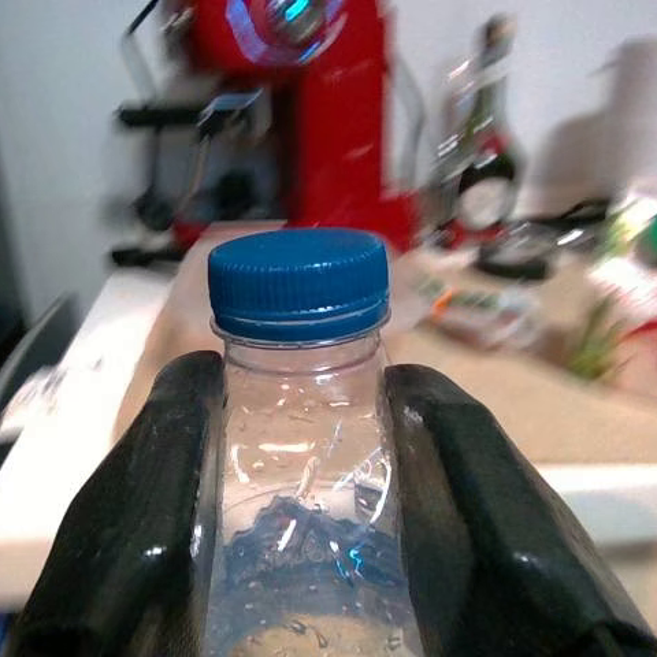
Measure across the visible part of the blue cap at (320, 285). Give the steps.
Actual size ~ 2.9 cm
Endpoints: (210, 285), (388, 285)
Size in the image = 388 - 210 = 178 px
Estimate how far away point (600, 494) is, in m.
0.237
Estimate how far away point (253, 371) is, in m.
0.094
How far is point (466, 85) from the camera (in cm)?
65.0
